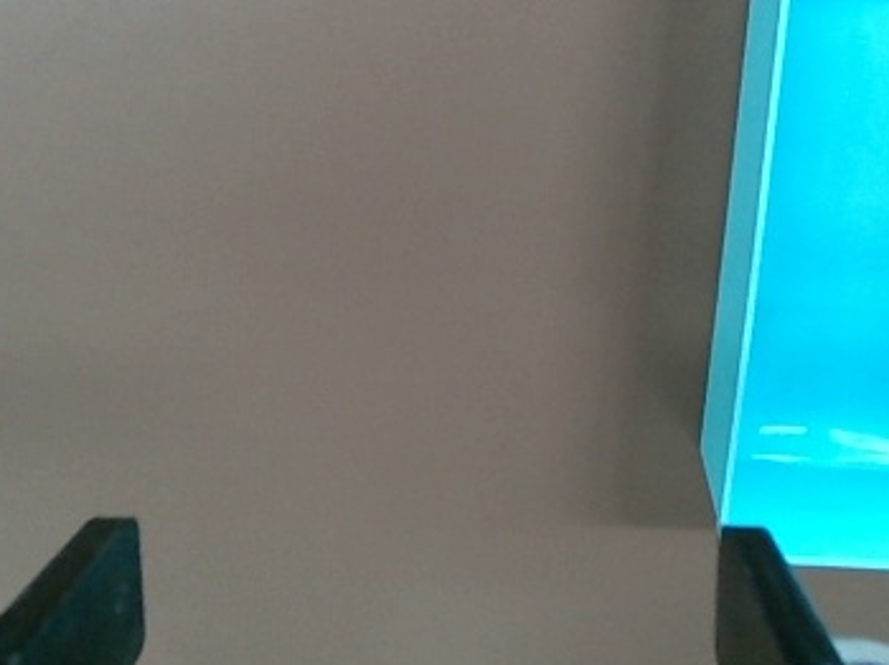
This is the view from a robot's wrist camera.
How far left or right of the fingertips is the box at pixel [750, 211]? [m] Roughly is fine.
0.14 m to the right.

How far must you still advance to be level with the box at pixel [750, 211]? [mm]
337 mm.

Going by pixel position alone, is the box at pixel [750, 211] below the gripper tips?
No.

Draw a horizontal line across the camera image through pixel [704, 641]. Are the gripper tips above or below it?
Above.

